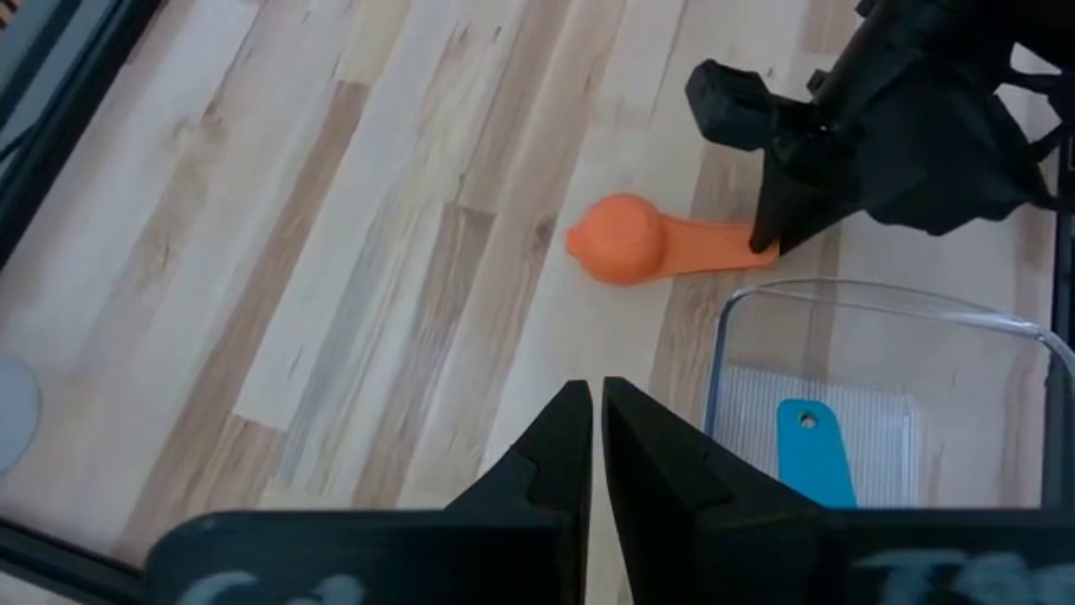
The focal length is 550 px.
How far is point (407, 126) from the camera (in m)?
0.42
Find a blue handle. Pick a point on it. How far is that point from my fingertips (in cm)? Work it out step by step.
Where the fingertips would meet: pixel (593, 403), depth ≈ 11.0 cm
Blue handle: pixel (812, 452), depth ≈ 26.9 cm
Ahead = object depth - fingertip depth = 26.9 - 11.0 = 15.9 cm
Right of the fingertips ≈ 12.4 cm
Down from the fingertips ≈ 5.3 cm
Total distance = sqrt(ahead^2 + right^2 + down^2) = sqrt(15.9^2 + 12.4^2 + 5.3^2) = 20.8 cm
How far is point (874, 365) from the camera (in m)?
0.34
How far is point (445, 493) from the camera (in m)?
0.34
